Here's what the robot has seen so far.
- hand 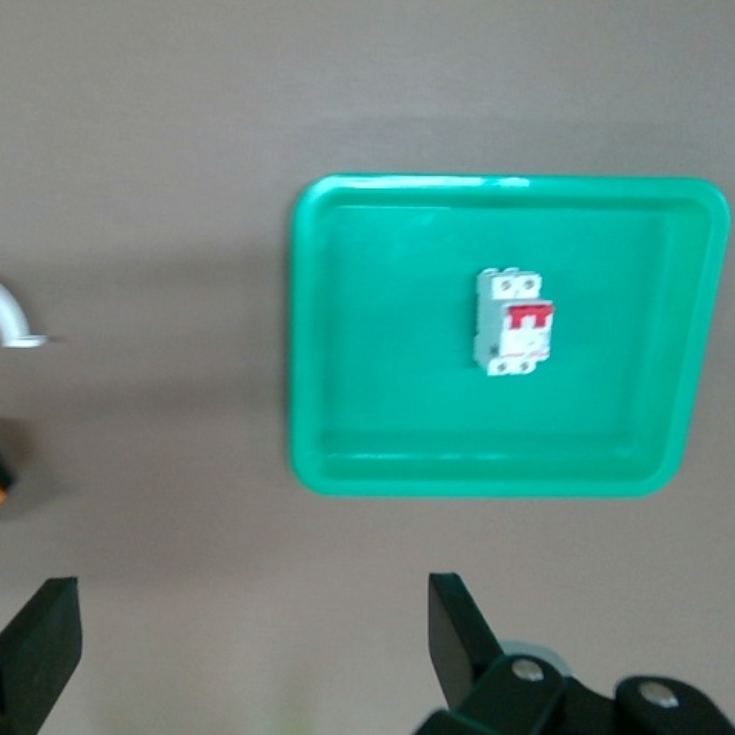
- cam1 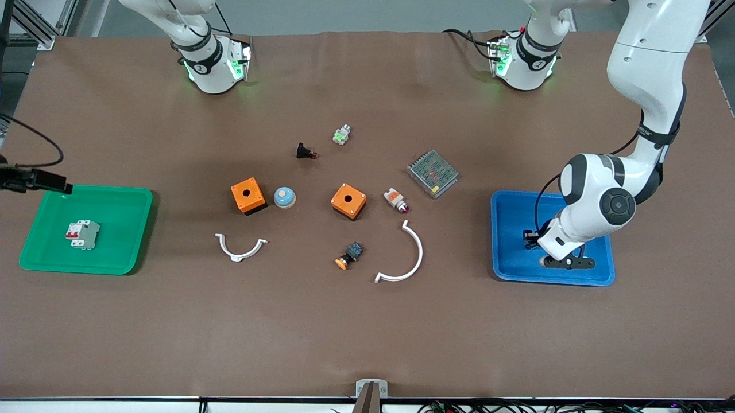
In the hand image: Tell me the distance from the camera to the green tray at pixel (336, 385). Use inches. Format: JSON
{"answer_in": 20.2}
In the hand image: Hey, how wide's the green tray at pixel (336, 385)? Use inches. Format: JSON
{"answer_in": 13.2}
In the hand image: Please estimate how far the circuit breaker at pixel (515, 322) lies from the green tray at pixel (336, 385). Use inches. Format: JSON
{"answer_in": 6.2}
